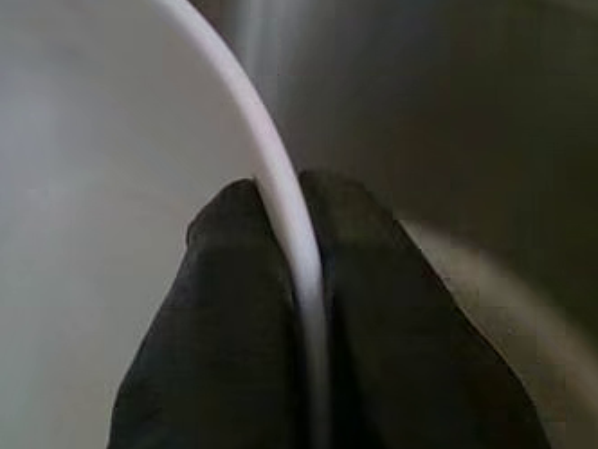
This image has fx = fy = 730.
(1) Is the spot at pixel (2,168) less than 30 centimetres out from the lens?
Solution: Yes.
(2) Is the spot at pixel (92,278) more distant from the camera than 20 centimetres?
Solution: No.
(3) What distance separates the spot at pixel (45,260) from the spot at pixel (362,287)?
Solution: 8.3 centimetres.
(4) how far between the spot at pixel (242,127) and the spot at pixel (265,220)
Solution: 1.1 centimetres.
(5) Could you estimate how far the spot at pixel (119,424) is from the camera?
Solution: 6.3 centimetres.
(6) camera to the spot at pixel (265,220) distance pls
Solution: 7.7 centimetres.
